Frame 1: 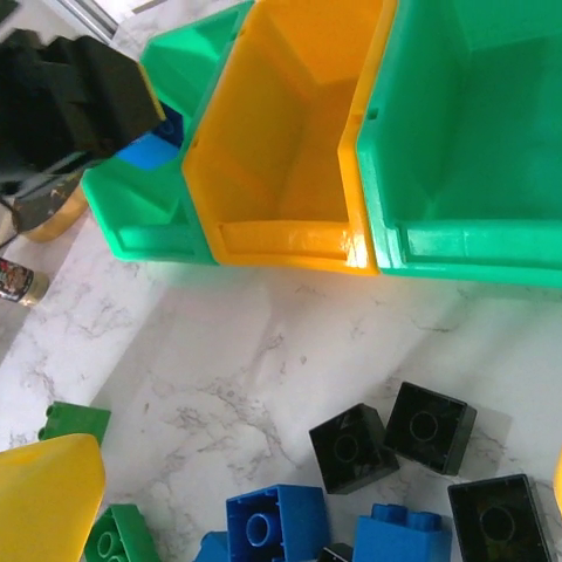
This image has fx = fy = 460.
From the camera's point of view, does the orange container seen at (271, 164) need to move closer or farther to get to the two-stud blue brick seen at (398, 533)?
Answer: closer
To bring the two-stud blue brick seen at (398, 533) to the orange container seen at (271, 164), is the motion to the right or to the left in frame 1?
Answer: left
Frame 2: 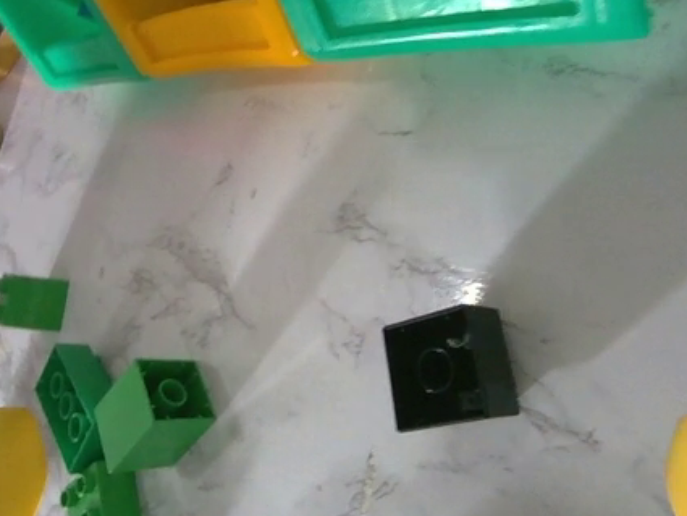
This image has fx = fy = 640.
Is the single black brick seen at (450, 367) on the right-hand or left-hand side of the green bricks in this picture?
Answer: right
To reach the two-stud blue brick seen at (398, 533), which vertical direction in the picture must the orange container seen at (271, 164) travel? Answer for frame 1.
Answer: down
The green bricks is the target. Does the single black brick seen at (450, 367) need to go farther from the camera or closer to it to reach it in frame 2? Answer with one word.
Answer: farther
